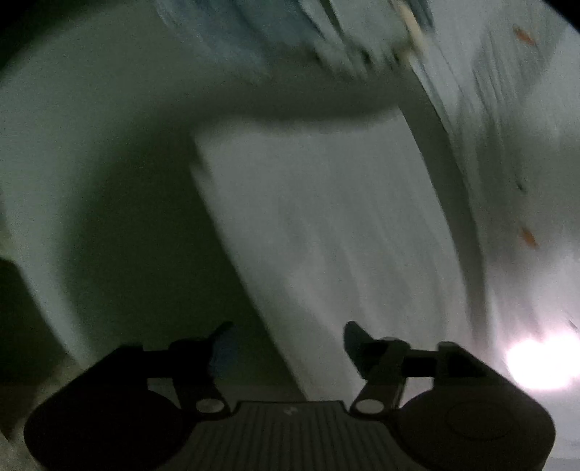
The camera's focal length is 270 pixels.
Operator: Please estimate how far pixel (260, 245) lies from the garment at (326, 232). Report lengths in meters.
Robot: 0.067 meters
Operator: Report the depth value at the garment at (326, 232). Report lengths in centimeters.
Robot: 24.0 centimeters
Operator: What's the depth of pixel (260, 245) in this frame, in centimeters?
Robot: 20.4 centimeters
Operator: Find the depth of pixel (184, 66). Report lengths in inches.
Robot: 6.8 inches
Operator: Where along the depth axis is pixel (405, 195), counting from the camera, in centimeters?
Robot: 33.6 centimeters
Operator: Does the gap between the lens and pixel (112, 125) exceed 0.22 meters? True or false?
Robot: False
